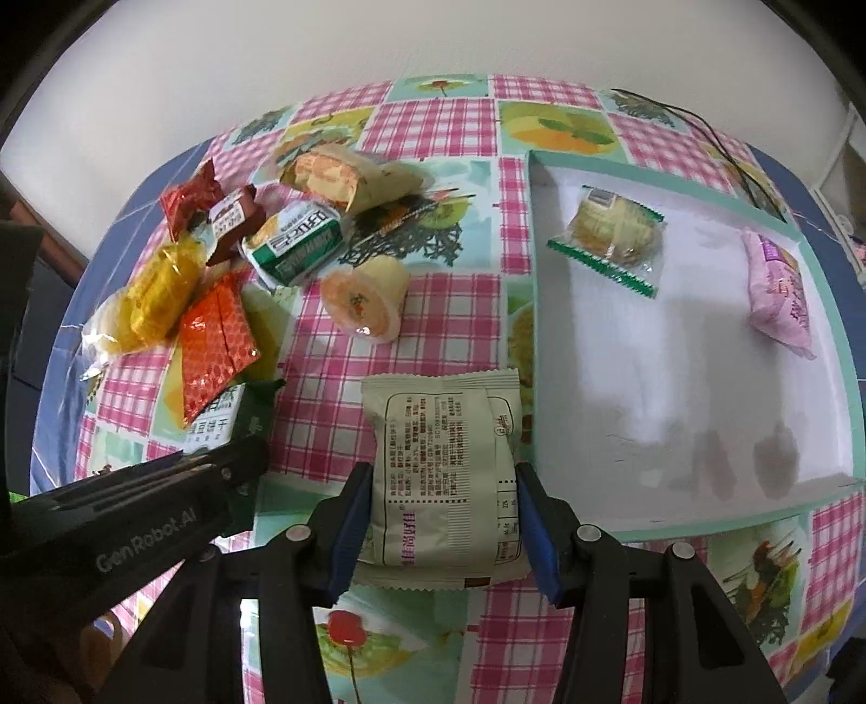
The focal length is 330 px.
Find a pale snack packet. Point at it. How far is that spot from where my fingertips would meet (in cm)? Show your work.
Where the fingertips would meet: at (442, 473), depth ≈ 12.9 cm
Pale snack packet: at (443, 521), depth ≈ 10.2 cm
Ahead = object depth − fingertip depth = 10.2 − 12.9 = -2.7 cm
Right of the fingertips ≈ 0.0 cm
Down from the fingertips ≈ 0.9 cm
Straight-line distance = √(ahead² + right² + down²) = √((-2.7)² + 0.0² + 0.9²) = 2.8 cm
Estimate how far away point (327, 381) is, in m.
0.172
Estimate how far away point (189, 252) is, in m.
0.179
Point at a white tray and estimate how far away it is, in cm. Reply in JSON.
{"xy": [675, 421], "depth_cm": 14.0}
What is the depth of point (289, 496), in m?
0.152
